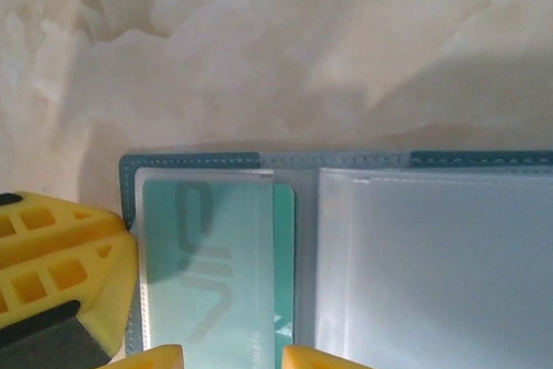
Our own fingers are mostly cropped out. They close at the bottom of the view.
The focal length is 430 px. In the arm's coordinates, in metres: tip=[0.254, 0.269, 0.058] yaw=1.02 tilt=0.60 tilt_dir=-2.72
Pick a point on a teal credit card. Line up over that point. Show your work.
Teal credit card: pixel (217, 238)
Spot straight below the gripper: (299, 307)
Error right in the picture: about -0.027 m
Error up in the picture: about 0.019 m
Picture right, in the arm's axes = (cos(yaw), sin(yaw)) = (cos(1.02), sin(1.02)) = (0.523, 0.852)
Picture up, in the arm's axes = (-sin(yaw), cos(yaw)) = (-0.852, 0.523)
Move = error right * picture right + error up * picture up = -0.027 * (0.523, 0.852) + 0.019 * (-0.852, 0.523) = (-0.030, -0.013) m
Goal = tip + move = (0.254, 0.269) + (-0.030, -0.013) = (0.224, 0.256) m
Length of the move = sqrt((-0.030)^2 + (-0.013)^2) = 0.033 m
Already lined up (within 0.02 m)? 0.033 >= 0.02, so no
